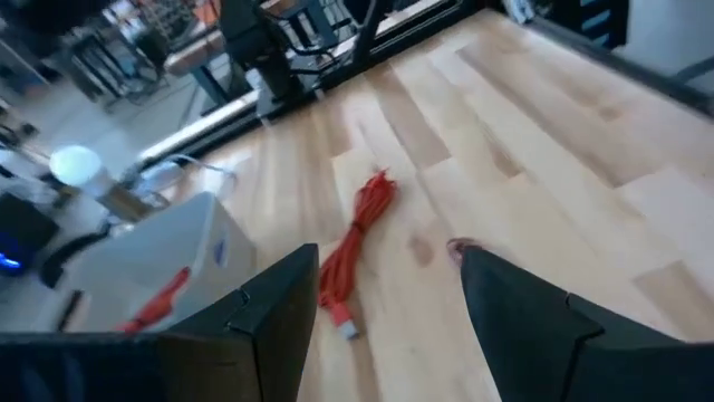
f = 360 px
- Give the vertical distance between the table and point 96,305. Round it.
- Its height is 0.04 metres.
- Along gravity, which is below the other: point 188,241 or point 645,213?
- Point 645,213 is lower.
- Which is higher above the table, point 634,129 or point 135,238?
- Point 135,238 is higher.
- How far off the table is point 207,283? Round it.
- Its height is 0.06 metres.
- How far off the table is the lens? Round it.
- It's 0.25 metres up.
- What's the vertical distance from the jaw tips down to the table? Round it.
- The tips are 0.17 metres up.
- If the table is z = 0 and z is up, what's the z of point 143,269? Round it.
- It's 0.03 metres up.
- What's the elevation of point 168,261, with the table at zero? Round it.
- It's 0.03 metres up.
